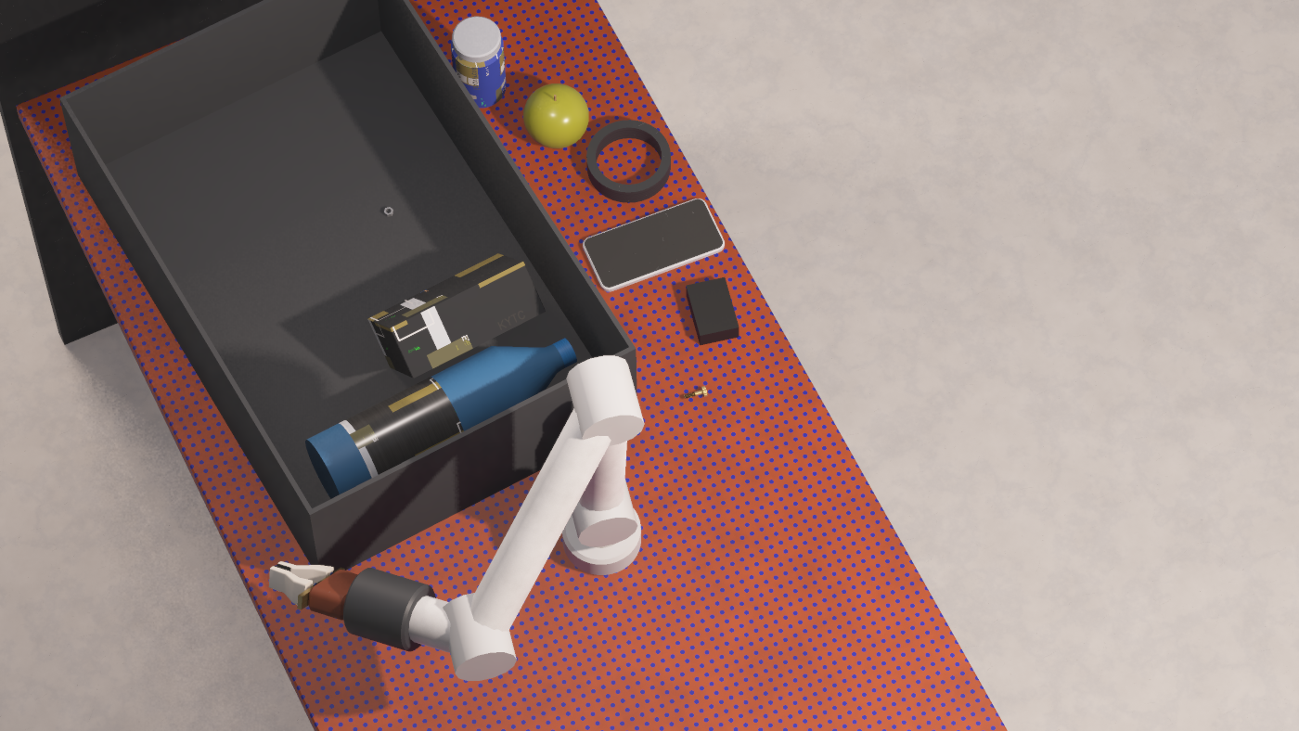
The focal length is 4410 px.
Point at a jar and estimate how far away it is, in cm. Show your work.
Location: (480, 59)
Edges: (453, 64), (504, 60)
Size in the image = sqrt((504 - 453)^2 + (64 - 60)^2) = 51 px
True size: about 5.8 cm
Depth = focal length * true size / size in the image = 4410 * 5.8 / 51 = 501.5 cm
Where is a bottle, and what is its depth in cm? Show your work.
Location: (432, 412)
Edges: (316, 470), (568, 342)
Size in the image = sqrt((568 - 316)^2 + (470 - 342)^2) = 283 px
True size: about 31.9 cm
Depth = focal length * true size / size in the image = 4410 * 31.9 / 283 = 497.1 cm
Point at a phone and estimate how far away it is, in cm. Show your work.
Location: (653, 245)
Edges: (592, 267), (714, 222)
Size in the image = sqrt((714 - 592)^2 + (267 - 222)^2) = 130 px
True size: about 15.1 cm
Depth = focal length * true size / size in the image = 4410 * 15.1 / 130 = 512.2 cm
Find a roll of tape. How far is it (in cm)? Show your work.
Location: (634, 133)
Edges: (586, 161), (670, 161)
Size in the image = 670 - 586 = 84 px
True size: about 9.6 cm
Depth = focal length * true size / size in the image = 4410 * 9.6 / 84 = 504.0 cm
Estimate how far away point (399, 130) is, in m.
5.110
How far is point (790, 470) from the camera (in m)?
4.903
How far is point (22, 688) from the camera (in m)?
5.496
